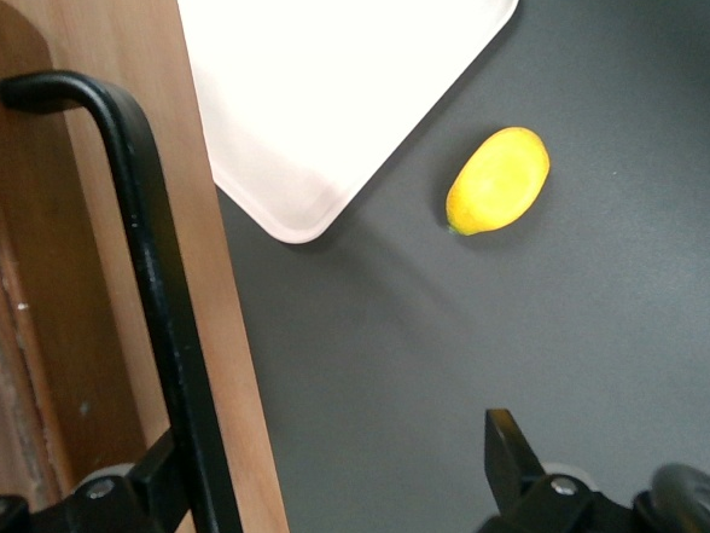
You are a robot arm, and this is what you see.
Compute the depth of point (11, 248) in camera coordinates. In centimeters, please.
11.7 cm
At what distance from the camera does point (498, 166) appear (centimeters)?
31.5 cm
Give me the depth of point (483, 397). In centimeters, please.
39.0 cm
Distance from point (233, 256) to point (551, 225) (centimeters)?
26.4 cm
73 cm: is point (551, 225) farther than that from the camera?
No
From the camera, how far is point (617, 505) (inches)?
3.8 in
